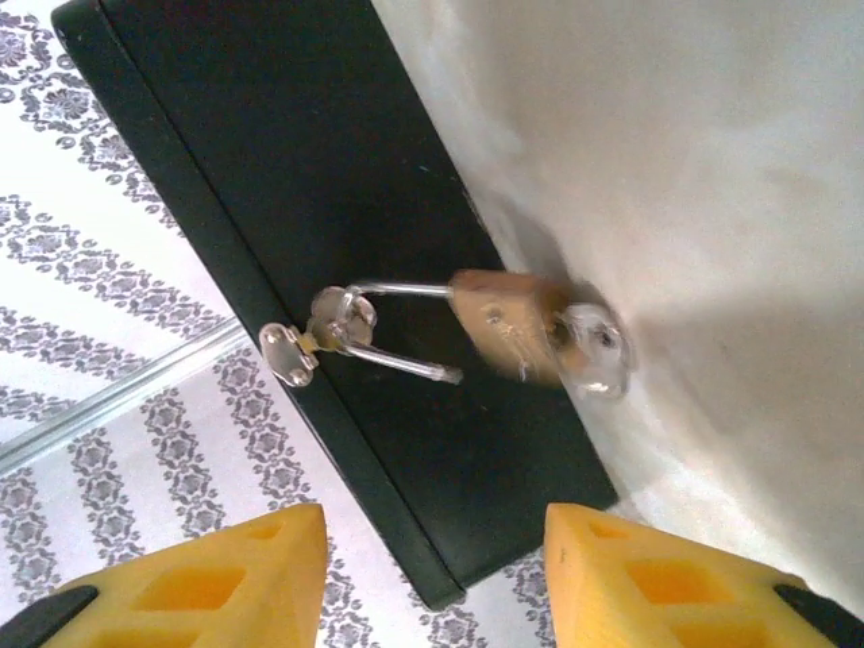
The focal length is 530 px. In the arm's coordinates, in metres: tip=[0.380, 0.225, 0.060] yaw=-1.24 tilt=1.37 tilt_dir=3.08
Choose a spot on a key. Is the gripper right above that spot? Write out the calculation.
Key: pixel (594, 354)
Where the gripper would land: (683, 396)
Offset right in the image ≈ -0.010 m
Offset up in the image ≈ -0.022 m, after correcting for the viewing angle (in raw pixels, the point is above the landing spot)
Image right, in the arm's axes = (cos(yaw), sin(yaw)) = (cos(-1.24), sin(-1.24)) = (0.325, -0.946)
Image up, in the arm's axes = (-sin(yaw), cos(yaw)) = (0.946, 0.325)
Move = offset right × image right + offset up × image up = -0.010 × (0.325, -0.946) + (-0.022) × (0.946, 0.325) = (-0.024, 0.002) m
Goal = tip + move = (0.380, 0.225) + (-0.024, 0.002) = (0.356, 0.227) m
Length of the move = √((-0.024)² + 0.002²) = 0.024 m
Lined up (within 0.02 m)? 0.024 ≥ 0.02, so no
